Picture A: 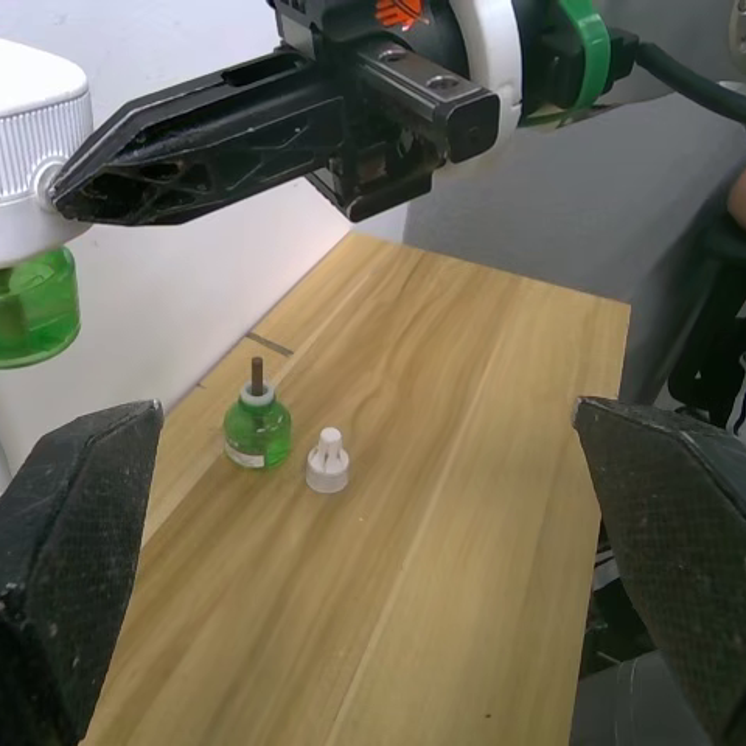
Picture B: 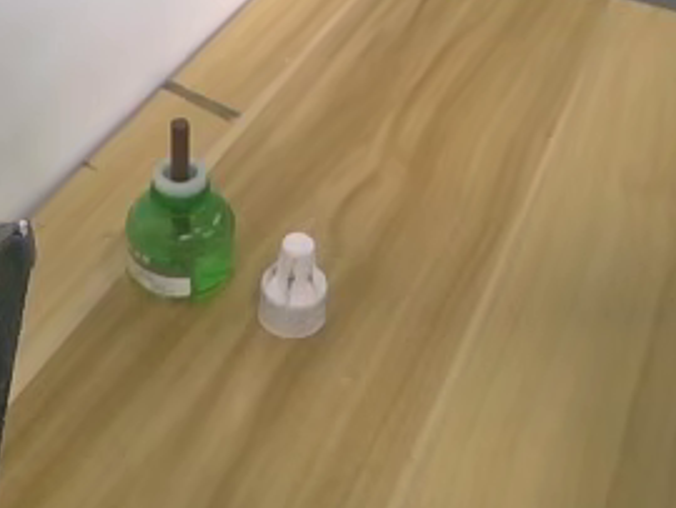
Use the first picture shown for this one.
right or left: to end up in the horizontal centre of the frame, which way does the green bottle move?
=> right
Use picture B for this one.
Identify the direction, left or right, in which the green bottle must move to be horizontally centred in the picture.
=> right
